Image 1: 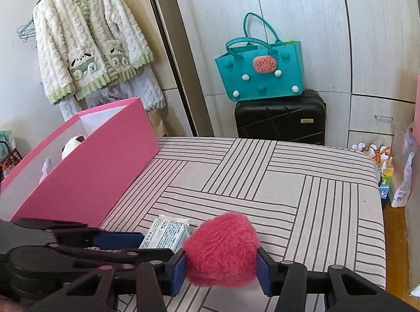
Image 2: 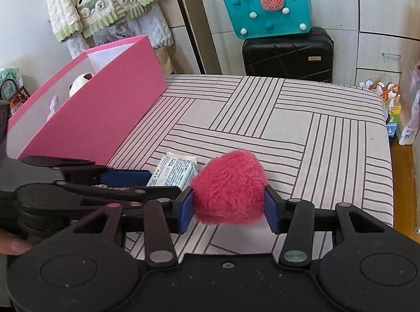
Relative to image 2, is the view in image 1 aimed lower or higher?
Higher
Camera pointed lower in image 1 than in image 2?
No
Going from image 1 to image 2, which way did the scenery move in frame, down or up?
Up
